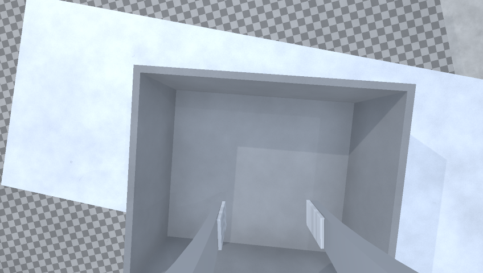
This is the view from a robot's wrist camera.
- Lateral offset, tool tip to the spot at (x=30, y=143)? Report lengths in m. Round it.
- left 0.28 metres
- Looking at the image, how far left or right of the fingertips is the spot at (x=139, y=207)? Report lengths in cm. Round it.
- left 10 centimetres
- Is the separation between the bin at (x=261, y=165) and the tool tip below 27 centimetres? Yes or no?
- yes
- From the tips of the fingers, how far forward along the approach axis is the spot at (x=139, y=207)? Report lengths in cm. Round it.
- 5 centimetres
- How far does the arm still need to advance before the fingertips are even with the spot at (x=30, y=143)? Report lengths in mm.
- 128 millimetres
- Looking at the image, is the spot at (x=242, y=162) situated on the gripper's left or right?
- left
